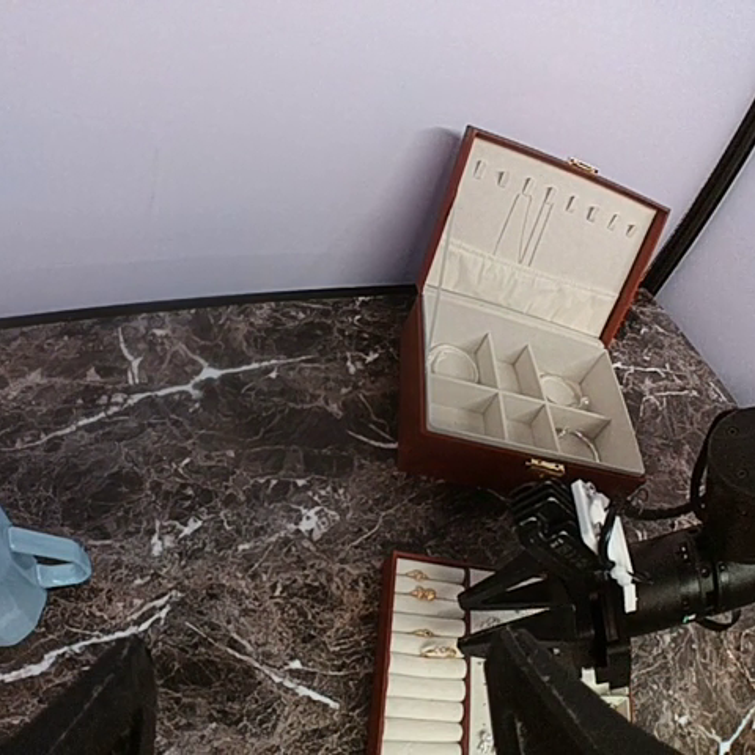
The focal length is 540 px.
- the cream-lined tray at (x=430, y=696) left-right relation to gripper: right
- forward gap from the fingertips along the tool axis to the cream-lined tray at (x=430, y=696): 135 mm
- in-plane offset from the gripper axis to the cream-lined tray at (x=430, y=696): right: 75 mm and down: 229 mm
